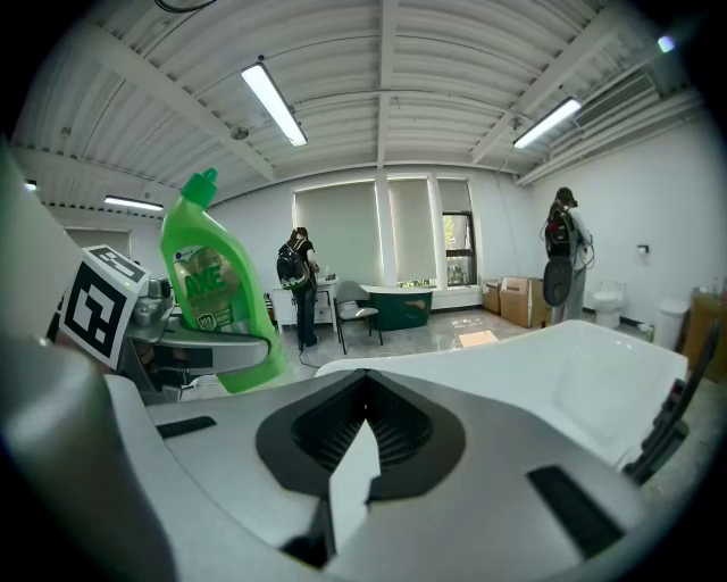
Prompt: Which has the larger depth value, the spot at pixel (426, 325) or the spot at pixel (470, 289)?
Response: spot at pixel (470, 289)

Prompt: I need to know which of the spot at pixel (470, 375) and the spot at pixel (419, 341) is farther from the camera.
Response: spot at pixel (419, 341)

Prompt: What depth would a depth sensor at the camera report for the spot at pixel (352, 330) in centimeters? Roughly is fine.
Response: 245

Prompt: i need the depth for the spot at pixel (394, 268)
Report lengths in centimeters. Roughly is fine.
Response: 288

